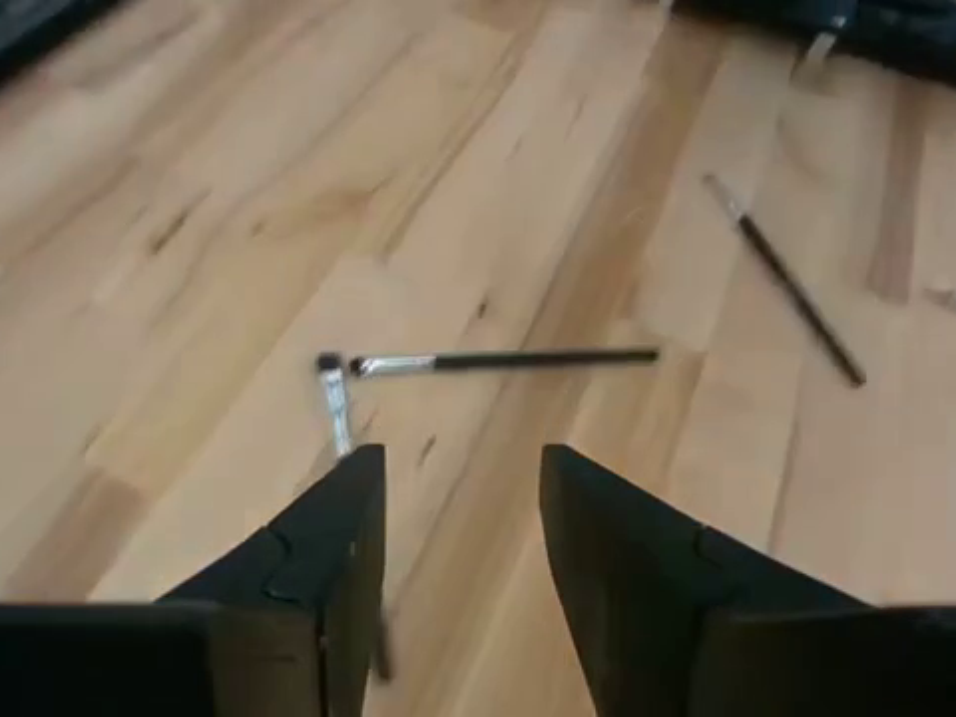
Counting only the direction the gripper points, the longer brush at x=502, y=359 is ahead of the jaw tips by 7.0 in.
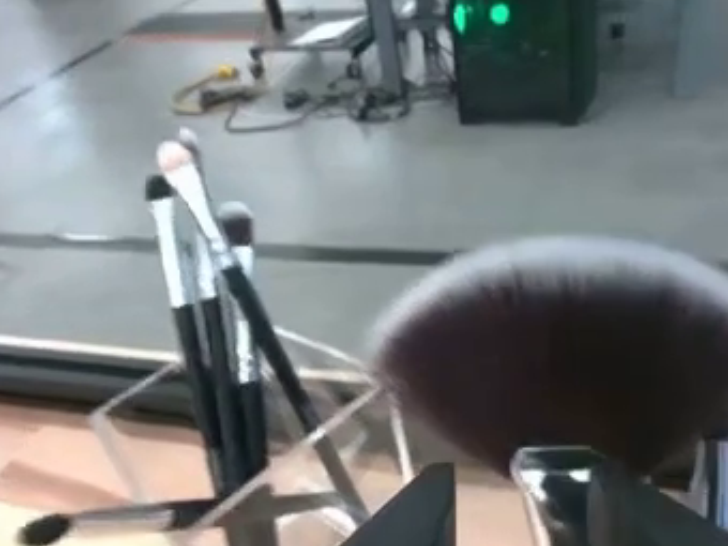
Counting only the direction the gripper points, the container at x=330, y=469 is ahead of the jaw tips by 2.5 in.
